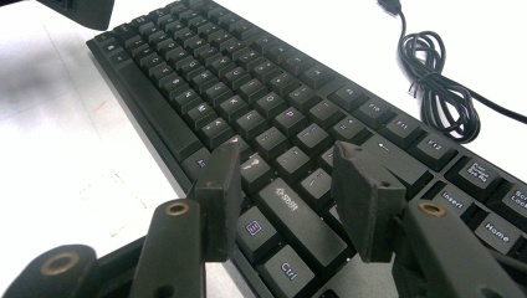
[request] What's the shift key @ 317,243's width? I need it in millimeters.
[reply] 18 millimeters
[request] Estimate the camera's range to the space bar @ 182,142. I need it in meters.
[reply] The depth is 0.159 meters.
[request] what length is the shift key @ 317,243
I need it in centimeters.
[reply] Around 4.7 centimeters, longest side.
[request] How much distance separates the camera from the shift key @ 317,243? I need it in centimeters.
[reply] About 11.6 centimeters from the camera.
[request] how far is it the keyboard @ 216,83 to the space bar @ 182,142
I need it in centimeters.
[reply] That's roughly 5.5 centimeters.
